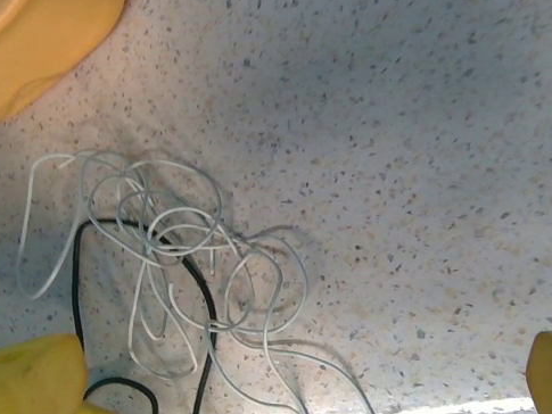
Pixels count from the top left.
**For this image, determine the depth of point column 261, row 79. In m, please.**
0.207 m

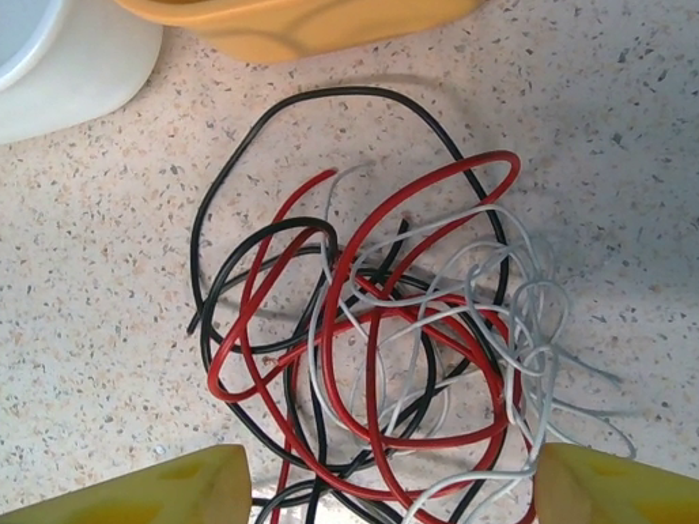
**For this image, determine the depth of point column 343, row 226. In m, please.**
0.224 m

